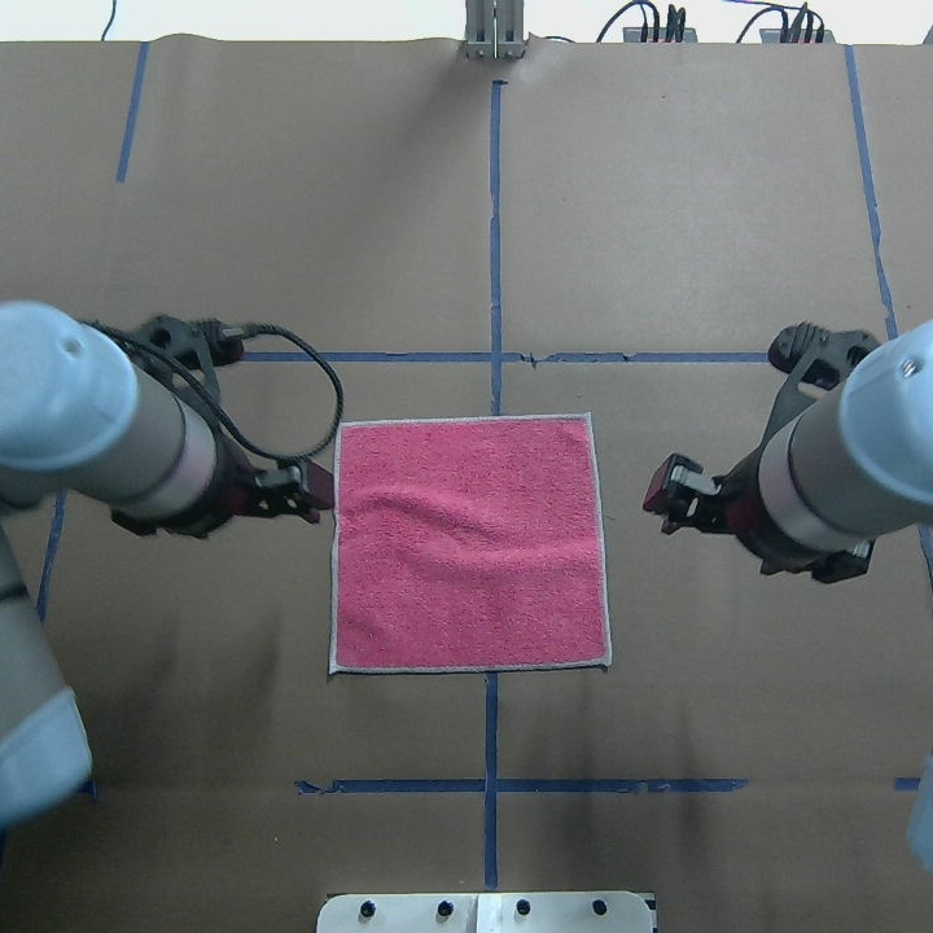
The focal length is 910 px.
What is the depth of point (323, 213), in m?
0.956
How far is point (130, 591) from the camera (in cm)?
81.7
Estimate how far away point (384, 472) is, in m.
0.852
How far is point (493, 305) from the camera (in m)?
0.923
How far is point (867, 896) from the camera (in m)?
0.731
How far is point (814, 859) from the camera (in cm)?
73.9
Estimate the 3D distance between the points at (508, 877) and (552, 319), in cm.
51.5
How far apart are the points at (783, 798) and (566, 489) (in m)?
0.324
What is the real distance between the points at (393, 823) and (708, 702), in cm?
28.4
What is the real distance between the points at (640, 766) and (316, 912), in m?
0.284
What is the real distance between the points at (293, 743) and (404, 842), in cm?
12.5
